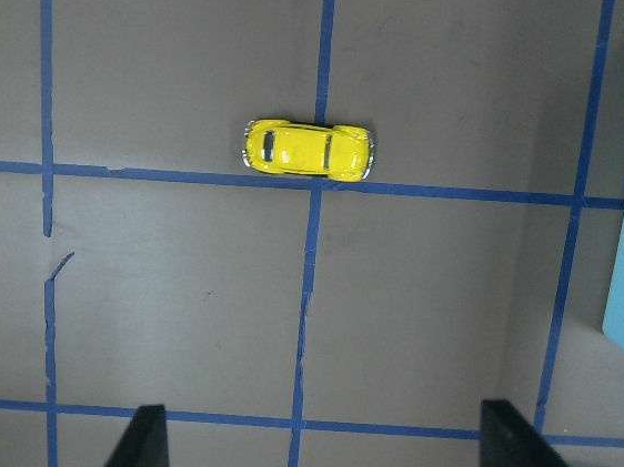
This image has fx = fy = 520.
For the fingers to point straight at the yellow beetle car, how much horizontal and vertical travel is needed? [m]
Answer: Left: 0.013 metres and up: 0.095 metres
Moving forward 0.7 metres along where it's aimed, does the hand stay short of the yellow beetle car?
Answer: No
